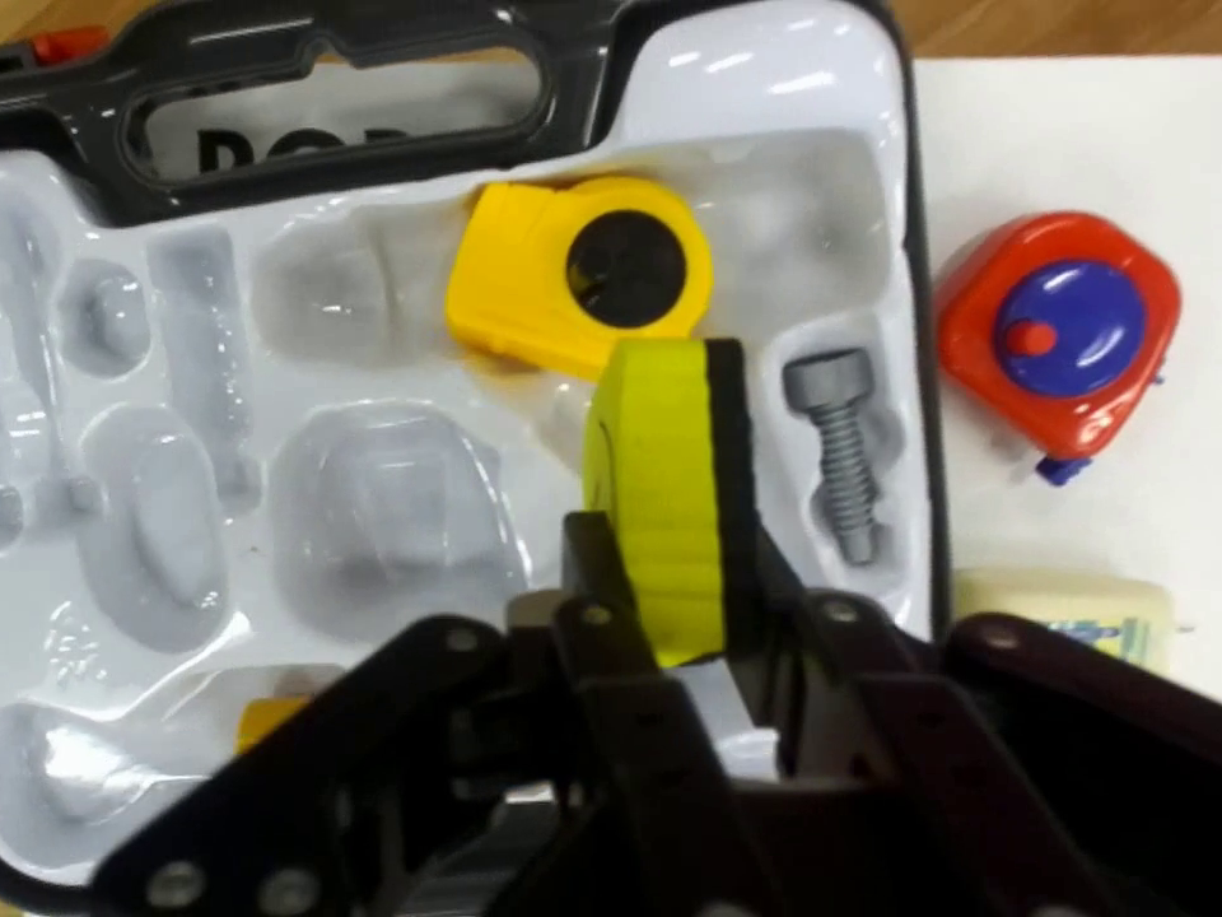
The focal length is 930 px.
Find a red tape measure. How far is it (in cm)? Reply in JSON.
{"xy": [1108, 294], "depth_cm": 23.9}
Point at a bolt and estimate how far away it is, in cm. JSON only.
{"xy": [843, 445], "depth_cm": 22.7}
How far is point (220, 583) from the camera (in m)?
0.243
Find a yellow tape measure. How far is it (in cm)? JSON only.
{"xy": [523, 273], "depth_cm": 22.9}
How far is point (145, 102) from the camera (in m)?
0.242
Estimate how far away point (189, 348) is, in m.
0.236
